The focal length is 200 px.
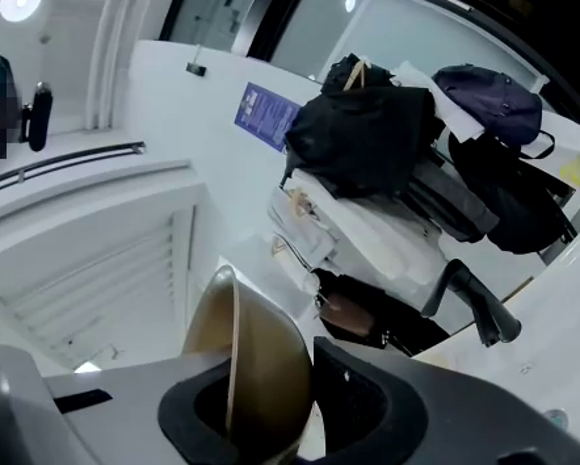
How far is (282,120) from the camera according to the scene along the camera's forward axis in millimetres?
1067

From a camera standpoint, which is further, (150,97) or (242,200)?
(150,97)

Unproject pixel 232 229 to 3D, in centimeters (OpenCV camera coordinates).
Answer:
(-47.6, -2.9, 162.4)

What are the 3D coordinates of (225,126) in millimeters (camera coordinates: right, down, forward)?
(-467, -759, 1306)

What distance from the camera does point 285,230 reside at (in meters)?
0.966

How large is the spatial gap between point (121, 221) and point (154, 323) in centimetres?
247.9

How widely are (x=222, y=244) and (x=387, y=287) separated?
141.4 centimetres

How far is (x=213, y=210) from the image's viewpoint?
1690 mm

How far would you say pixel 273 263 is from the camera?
4.412ft

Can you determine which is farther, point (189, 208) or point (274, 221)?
point (189, 208)

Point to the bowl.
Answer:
[255,360]

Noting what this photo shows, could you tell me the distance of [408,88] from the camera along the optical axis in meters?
0.438

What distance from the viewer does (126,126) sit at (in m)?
2.196

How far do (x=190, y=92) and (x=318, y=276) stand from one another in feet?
5.676

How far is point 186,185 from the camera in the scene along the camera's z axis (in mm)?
1526

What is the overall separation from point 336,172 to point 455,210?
0.426 m

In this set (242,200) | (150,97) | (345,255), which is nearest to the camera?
(345,255)

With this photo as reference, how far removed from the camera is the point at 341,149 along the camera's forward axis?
0.612m
